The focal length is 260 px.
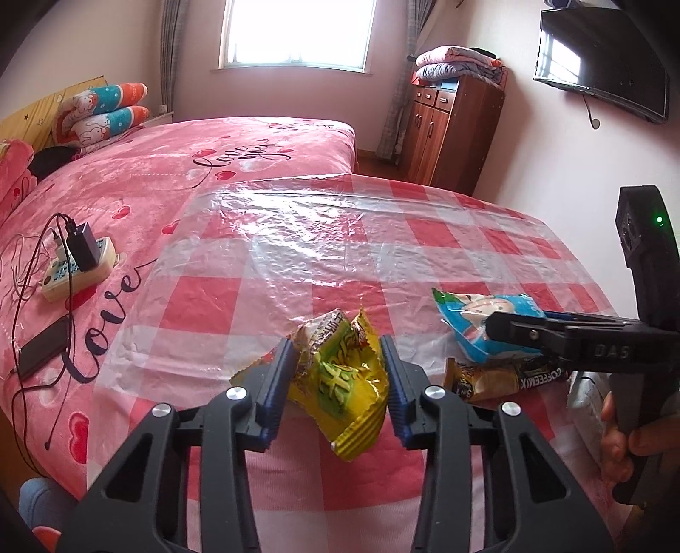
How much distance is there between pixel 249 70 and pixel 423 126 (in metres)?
1.67

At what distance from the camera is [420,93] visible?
1.55 m

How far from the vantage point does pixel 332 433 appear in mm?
87

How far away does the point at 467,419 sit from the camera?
0.06 meters

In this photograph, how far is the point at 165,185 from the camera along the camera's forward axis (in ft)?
1.71

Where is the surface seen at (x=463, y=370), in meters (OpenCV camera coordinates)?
(0.080, 0.058, 0.143)

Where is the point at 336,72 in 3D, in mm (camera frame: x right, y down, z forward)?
(4, -1830, 1794)

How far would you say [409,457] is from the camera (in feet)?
0.37

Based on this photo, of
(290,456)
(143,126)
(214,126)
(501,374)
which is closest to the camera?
(290,456)

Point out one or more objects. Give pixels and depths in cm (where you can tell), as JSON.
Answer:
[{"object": "white wrapper", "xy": [586, 395]}, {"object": "pink bedspread", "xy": [191, 161], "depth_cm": 63.5}, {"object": "bright window", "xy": [297, 30]}, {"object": "wooden cabinet", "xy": [446, 132], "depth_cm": 118.5}, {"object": "red-and-white checked tablecloth", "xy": [425, 238], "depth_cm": 27.6}, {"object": "power strip", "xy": [80, 264]}]

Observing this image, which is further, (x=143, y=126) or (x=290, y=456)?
(x=143, y=126)

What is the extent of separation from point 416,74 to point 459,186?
1.02 metres

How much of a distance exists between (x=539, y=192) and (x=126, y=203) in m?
1.46

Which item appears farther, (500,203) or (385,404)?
(500,203)

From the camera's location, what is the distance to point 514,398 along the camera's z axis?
14.0 centimetres

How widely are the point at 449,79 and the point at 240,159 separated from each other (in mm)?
1302

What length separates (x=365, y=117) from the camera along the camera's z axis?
2.07m

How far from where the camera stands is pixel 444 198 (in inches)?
14.34
